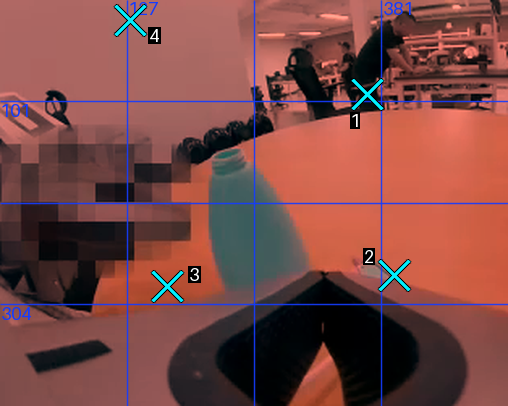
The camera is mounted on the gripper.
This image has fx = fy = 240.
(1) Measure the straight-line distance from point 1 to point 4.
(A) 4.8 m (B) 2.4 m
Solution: (B) 2.4 m
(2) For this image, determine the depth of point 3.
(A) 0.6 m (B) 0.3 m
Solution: (B) 0.3 m
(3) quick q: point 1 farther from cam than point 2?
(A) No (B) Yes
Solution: (B) Yes
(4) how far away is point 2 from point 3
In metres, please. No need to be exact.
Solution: 0.2 m
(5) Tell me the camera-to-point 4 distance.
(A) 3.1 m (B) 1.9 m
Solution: (B) 1.9 m
